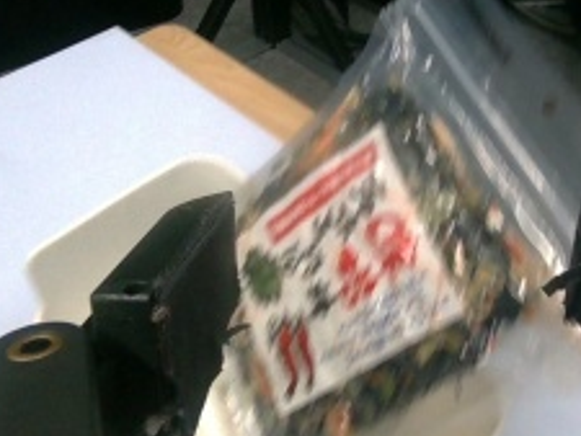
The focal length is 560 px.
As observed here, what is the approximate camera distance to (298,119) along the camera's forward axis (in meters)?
0.54

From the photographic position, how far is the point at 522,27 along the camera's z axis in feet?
5.69

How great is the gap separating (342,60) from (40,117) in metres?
1.13

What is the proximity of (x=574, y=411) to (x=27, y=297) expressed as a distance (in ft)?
1.21

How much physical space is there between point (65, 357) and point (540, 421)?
0.34 metres

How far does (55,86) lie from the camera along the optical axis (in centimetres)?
54.5

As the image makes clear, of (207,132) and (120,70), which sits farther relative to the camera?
(120,70)

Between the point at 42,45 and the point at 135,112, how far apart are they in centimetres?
107.2

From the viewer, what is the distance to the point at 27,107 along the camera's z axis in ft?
1.73

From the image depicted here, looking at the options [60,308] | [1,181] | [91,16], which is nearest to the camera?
[60,308]

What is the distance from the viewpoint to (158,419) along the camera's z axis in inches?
3.06

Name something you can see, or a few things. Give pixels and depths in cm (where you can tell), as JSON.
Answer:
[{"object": "tray", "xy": [112, 236], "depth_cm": 33.7}, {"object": "bag", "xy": [383, 259]}]

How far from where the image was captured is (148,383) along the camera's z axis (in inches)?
2.98

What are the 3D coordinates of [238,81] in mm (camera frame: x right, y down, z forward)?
(-51, -139, 577)

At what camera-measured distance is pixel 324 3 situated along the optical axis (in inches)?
59.63

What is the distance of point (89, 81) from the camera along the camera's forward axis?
0.55 meters

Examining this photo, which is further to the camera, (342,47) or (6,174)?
(342,47)

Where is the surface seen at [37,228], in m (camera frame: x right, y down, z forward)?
(-0.187, 0.008, 0.438)
